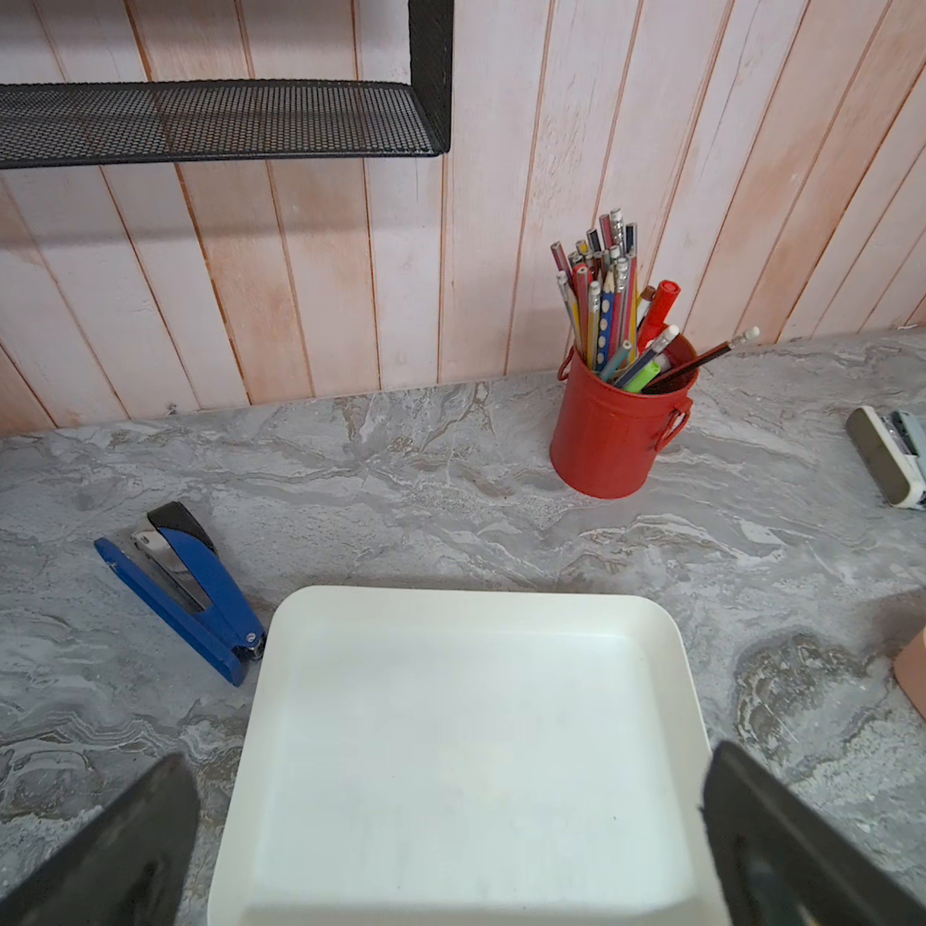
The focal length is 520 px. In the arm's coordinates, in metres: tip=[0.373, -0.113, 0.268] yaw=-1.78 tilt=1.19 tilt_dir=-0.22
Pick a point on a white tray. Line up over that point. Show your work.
White tray: at (468, 597)
Where the gripper would land: (439, 894)
Gap right in the picture ≈ 0.018 m
Gap up in the picture ≈ 0.151 m
Picture right, in the arm's axes = (cos(yaw), sin(yaw)) = (cos(-1.78), sin(-1.78)) = (-0.208, -0.978)
Picture up, in the arm's axes = (-sin(yaw), cos(yaw)) = (0.978, -0.208)
Move = gap right × picture right + gap up × picture up = 0.018 × (-0.208, -0.978) + 0.151 × (0.978, -0.208) = (0.144, -0.049) m
New position = tip + move = (0.373, -0.113) + (0.144, -0.049) = (0.517, -0.162) m
Length of the move = √(0.144² + (-0.049)²) = 0.152 m
Lined up to begin with (within 0.02 m)? 0.152 ≥ 0.02, so no
